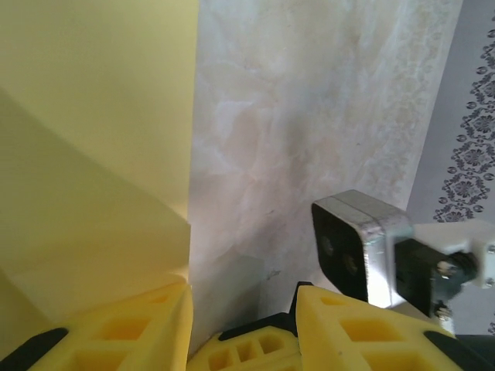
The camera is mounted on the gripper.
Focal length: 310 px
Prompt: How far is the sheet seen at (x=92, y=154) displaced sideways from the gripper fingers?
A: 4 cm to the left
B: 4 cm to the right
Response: A: 4 cm to the left

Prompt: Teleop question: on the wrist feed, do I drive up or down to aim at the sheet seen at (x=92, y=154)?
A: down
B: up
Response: B: up

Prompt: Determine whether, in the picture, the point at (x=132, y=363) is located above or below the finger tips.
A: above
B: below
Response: B: below

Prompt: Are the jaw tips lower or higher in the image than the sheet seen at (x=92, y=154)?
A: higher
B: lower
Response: B: lower

